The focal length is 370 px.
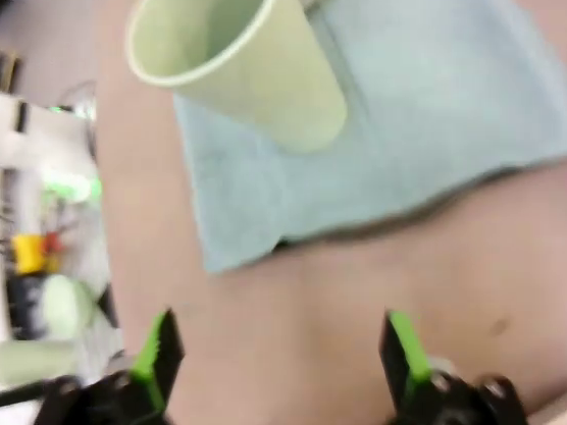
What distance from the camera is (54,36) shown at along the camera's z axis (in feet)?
7.21

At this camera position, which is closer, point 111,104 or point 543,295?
point 543,295

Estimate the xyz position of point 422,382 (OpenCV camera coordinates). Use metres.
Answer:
(0.039, 0.048, 0.092)

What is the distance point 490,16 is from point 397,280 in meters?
0.23

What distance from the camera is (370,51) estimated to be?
26.9cm

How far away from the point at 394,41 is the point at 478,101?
8.3 centimetres

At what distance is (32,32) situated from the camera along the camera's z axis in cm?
242.6

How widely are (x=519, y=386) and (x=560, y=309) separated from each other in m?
0.06

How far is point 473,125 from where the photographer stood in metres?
0.23

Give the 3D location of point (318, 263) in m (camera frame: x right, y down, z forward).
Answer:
(0.027, 0.039, 0.281)

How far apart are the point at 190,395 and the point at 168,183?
0.683 ft

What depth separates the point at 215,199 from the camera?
0.31 m

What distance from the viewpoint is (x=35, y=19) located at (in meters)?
2.46

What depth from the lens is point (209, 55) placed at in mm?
214

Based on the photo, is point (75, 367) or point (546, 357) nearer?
point (546, 357)

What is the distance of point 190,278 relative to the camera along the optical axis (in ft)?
1.08

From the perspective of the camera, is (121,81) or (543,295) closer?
(543,295)
